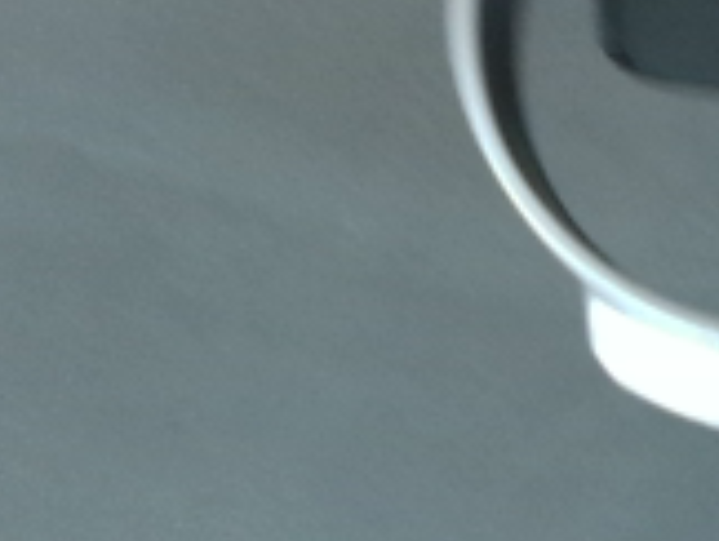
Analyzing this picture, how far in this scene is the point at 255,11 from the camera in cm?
51.9

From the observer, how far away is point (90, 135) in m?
0.504

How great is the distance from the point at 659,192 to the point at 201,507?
18.1 cm

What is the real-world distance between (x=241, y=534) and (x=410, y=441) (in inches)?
2.32

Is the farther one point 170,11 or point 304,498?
point 170,11

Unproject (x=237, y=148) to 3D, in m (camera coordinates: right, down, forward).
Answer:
(-0.044, -0.044, 0.494)

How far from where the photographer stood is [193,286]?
18.61 inches

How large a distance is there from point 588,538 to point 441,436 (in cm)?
5.8

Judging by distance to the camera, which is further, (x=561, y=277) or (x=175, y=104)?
(x=175, y=104)

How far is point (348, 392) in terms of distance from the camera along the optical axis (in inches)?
17.69

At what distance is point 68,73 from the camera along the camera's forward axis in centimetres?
51.9

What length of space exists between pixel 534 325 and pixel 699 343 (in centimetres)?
24.7

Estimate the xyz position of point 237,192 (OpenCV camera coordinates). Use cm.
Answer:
(-4.3, -2.8, 48.6)

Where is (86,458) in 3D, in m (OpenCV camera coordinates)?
(-0.086, 0.060, 0.451)

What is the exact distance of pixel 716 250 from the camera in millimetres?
435

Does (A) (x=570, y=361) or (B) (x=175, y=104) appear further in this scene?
(B) (x=175, y=104)

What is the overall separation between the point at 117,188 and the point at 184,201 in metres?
0.025

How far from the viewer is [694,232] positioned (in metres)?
0.441

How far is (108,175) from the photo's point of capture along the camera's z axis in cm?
49.5

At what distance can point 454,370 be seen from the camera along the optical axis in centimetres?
44.5

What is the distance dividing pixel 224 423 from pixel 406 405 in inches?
2.33
